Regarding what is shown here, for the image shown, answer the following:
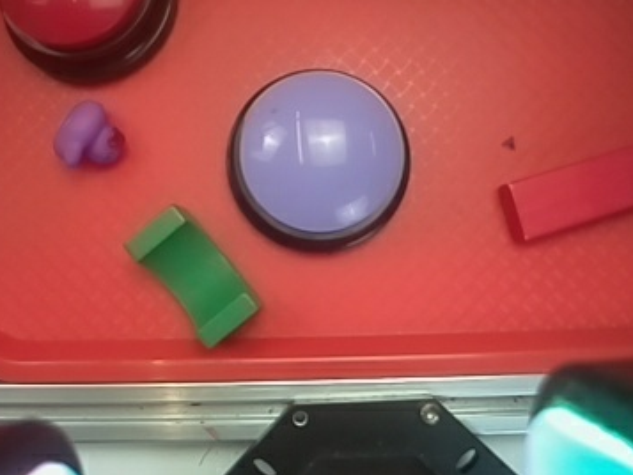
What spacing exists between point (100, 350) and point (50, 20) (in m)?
0.158

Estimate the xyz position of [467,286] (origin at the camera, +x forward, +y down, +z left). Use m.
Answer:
(0.293, 0.024, -0.076)

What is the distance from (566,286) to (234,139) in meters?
0.181

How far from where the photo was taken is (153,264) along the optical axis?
0.907 feet

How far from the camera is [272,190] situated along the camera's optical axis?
26.5 centimetres

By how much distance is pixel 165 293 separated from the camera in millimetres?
291

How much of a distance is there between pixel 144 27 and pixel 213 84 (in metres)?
0.042

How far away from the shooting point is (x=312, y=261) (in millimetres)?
292

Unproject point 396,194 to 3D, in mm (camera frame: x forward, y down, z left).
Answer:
(271, -20, -37)

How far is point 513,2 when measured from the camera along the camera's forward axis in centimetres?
30.0

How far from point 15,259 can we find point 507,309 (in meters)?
0.250

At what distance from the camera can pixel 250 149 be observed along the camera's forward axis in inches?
10.46

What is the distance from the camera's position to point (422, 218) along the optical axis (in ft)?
0.965

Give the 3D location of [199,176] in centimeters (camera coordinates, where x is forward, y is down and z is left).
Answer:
(29.4, -3.1, 5.9)

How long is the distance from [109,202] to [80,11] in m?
0.091

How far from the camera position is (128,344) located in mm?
287

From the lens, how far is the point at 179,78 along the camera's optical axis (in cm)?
29.6

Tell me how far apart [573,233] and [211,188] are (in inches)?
7.27
